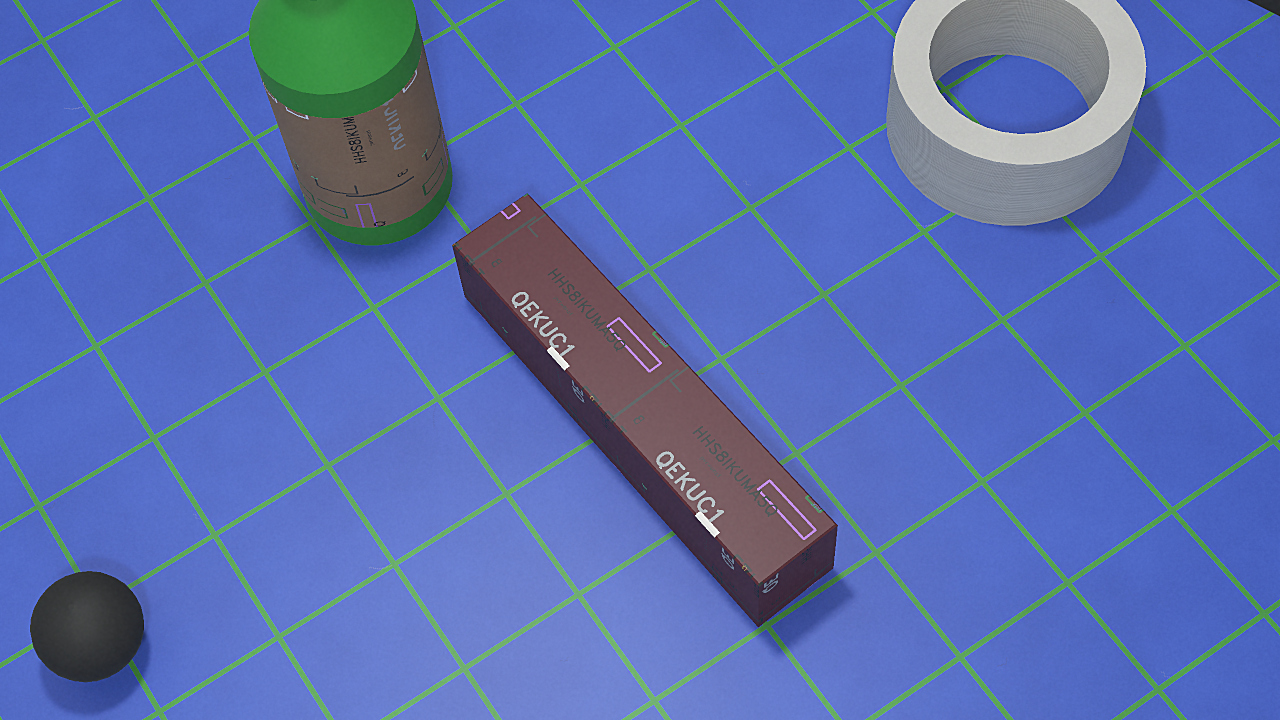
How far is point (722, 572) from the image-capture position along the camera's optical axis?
0.793 meters

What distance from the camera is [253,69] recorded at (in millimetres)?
938

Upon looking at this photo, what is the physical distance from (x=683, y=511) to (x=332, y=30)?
0.229 m

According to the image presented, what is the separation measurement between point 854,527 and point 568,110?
0.239 meters

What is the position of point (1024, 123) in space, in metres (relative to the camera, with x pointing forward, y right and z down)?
(0.905, 0.171, -0.105)

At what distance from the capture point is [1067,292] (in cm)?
86.4

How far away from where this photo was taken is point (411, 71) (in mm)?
810

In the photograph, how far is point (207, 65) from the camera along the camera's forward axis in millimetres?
941

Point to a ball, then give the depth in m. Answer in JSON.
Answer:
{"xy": [87, 626], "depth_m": 0.770}

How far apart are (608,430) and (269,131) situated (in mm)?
234

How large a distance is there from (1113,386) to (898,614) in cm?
13.7

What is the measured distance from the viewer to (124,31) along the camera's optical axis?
0.952m

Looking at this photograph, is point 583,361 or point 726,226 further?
point 726,226

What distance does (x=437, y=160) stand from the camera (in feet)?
2.859

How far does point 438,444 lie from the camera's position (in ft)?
2.769

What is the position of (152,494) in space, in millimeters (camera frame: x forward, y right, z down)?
(839, -201, 56)

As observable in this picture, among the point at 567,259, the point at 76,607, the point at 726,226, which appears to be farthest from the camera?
the point at 726,226

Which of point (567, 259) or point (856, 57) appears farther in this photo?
point (856, 57)
